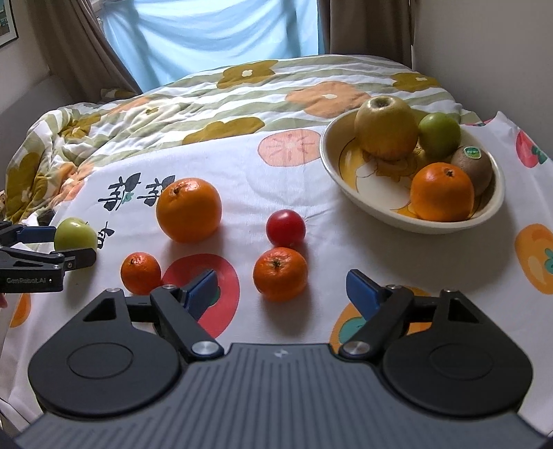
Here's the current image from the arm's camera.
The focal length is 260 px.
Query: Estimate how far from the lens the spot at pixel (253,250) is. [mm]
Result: 216
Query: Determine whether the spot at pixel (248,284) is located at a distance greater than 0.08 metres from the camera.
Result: yep
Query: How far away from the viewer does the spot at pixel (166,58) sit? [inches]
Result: 50.6
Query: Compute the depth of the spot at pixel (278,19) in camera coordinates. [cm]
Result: 119.7
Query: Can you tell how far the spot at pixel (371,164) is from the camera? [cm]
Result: 26.1
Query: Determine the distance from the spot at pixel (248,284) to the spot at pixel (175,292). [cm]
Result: 10.6
